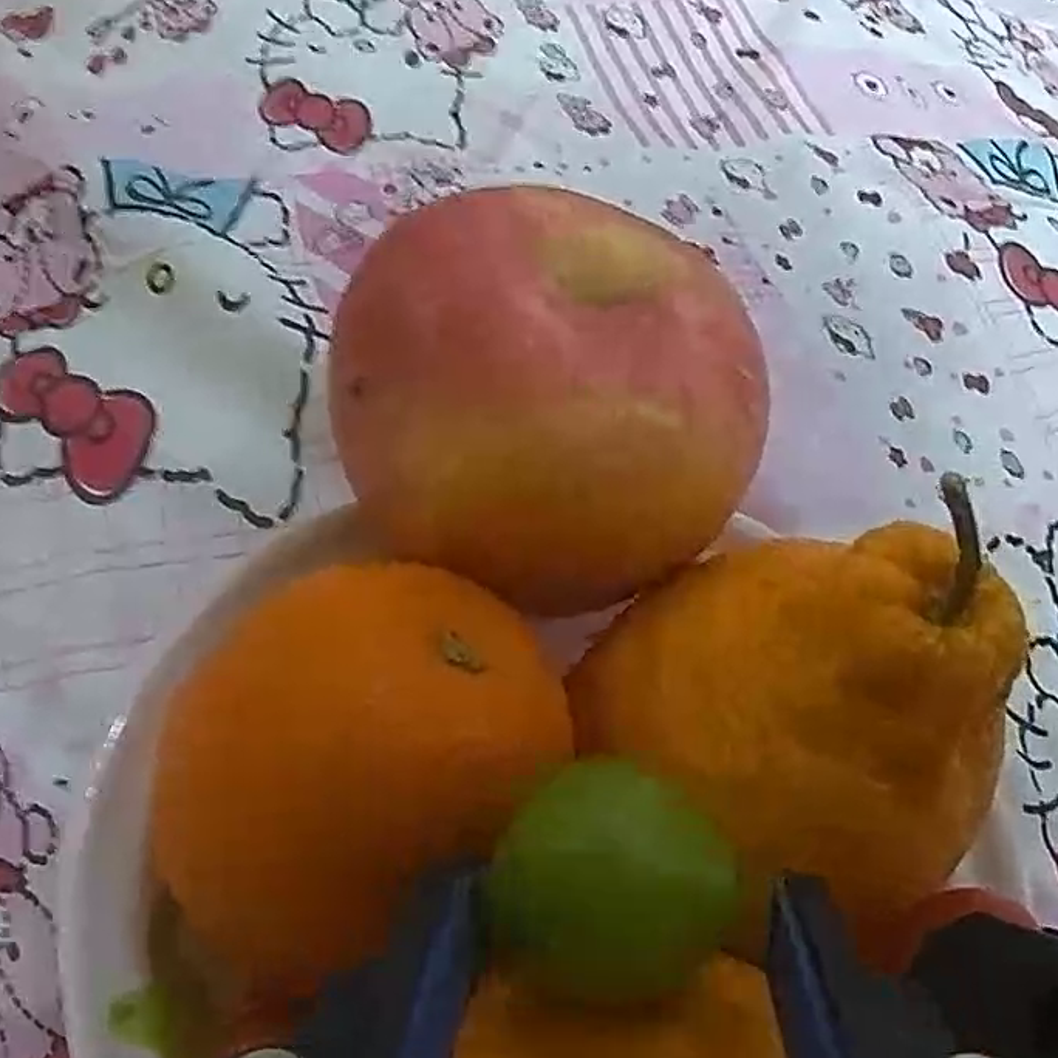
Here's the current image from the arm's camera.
Rejecting the object shown higher in the frame, which of the small green fruit @ (x=611, y=877) or the red apple would be chosen? the small green fruit
With y measured upward from the image's bottom edge, is the y of the red apple less than the y of the small green fruit @ (x=611, y=877)? no
